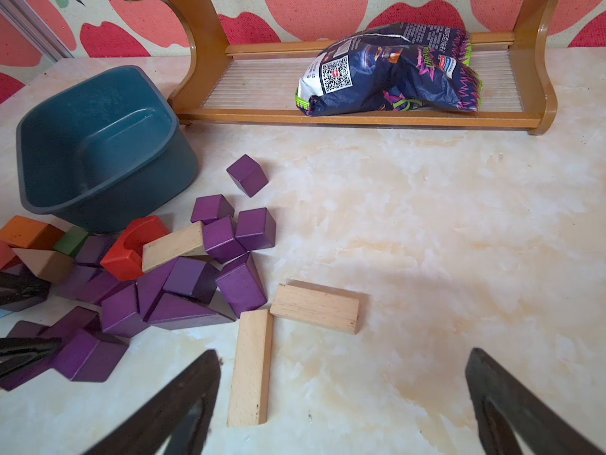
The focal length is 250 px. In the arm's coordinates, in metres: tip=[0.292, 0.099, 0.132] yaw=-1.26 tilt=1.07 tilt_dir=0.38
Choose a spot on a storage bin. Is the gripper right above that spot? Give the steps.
Storage bin: at (151, 189)
Where the gripper would land: (360, 387)
Error right in the image: about -0.229 m
Error up in the image: about 0.176 m
Image right, in the arm's axes = (cos(yaw), sin(yaw)) = (cos(-1.26), sin(-1.26)) = (0.306, -0.952)
Image up, in the arm's axes = (-sin(yaw), cos(yaw)) = (0.952, 0.306)
Move = error right * image right + error up * image up = -0.229 * (0.306, -0.952) + 0.176 * (0.952, 0.306) = (0.097, 0.272) m
Target = tip + move = (0.292, 0.099) + (0.097, 0.272) = (0.389, 0.371) m
Length of the move = sqrt(0.097^2 + 0.272^2) = 0.289 m
Lined up (within 0.02 m)? 0.289 >= 0.02, so no
